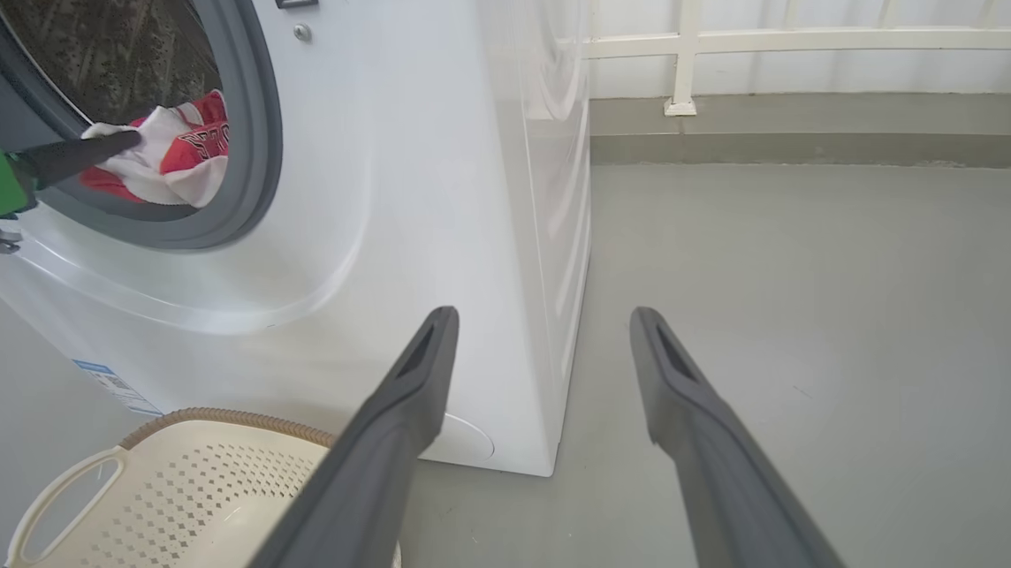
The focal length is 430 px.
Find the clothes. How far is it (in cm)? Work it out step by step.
Pixel: (186, 152)
Opposite edges: (145, 116), (170, 205)
Size in pixels = √((170 − 145)² + (205 − 116)²) = 92 px
Actual size ≈ 7.2 cm
Depth = focal length × actual size ÷ size in pixels = 430 × 7.2 ÷ 92 = 33.7 cm
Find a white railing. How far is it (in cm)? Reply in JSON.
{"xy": [761, 40], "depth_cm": 93.4}
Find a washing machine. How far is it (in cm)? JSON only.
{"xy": [425, 152], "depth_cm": 22.6}
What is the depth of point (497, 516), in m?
0.449
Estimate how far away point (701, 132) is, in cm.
95.9
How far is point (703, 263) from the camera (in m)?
0.726
